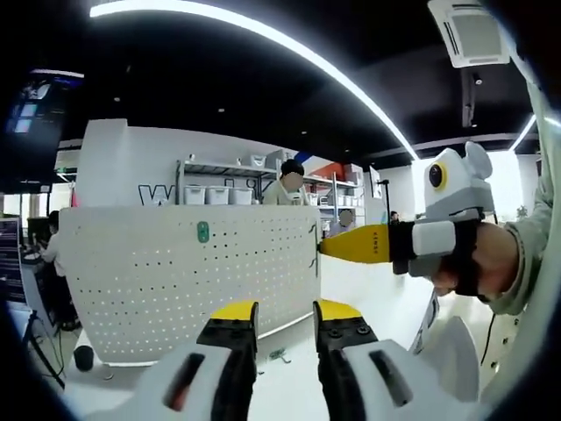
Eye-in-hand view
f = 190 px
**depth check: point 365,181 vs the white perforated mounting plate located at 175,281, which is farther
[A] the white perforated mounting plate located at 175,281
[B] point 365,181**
B

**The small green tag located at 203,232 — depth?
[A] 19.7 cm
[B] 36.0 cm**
B

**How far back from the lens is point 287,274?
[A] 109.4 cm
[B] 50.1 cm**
B

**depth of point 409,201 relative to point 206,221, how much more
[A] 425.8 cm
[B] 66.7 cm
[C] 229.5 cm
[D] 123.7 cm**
A

